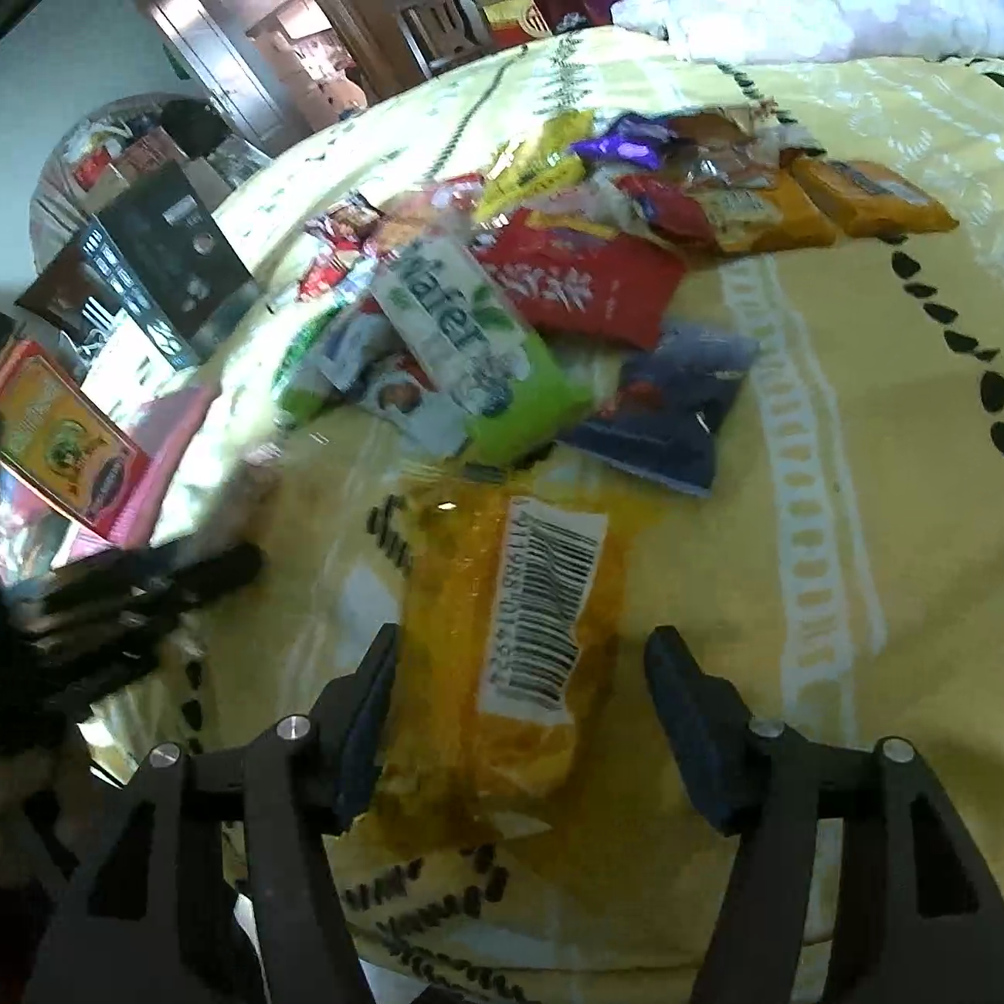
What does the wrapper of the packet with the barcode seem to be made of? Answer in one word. Plastic
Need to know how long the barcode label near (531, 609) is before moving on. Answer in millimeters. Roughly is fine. Roughly 52 mm at its longest.
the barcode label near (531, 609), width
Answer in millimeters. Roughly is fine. Approximately 20 mm.
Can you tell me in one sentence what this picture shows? A two-fingered gripper is poised around a yellow-orange snack packet on a patterned yellow cloth, with a pile of other colourful wrapped snacks behind it.
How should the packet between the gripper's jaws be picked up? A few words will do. Squeeze gently from both sides.
